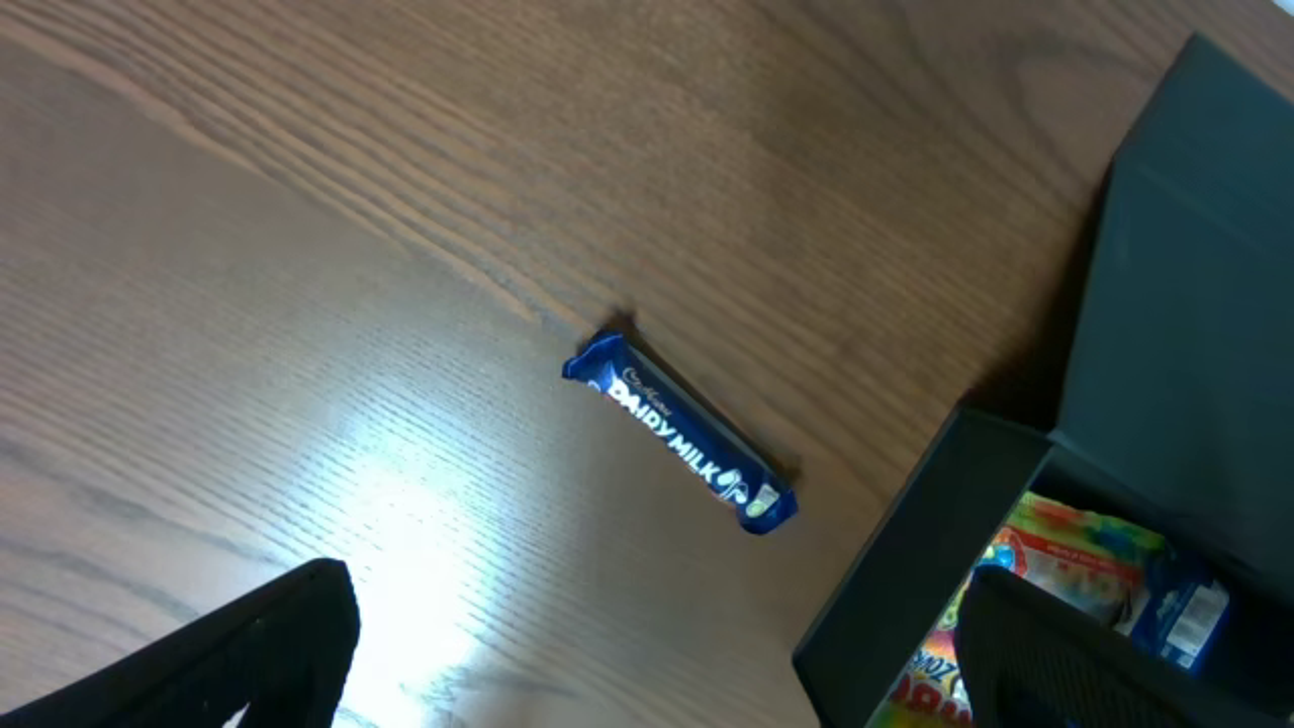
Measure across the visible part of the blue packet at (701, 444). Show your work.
Actual size ≈ 14.2 cm
Edges: (584, 347), (788, 517)
Size in the image = √((788 - 584)² + (517 - 347)²) = 266 px
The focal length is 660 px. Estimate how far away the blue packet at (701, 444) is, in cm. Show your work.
Depth = focal length × actual size / size in the image = 660 × 14.2 / 266 = 35.2 cm
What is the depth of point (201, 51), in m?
0.32
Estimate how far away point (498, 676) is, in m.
0.38
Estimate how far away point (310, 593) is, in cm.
8.4
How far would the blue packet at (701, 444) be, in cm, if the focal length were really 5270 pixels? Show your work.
Depth = focal length × actual size / size in the image = 5270 × 14.2 / 266 = 281.3 cm
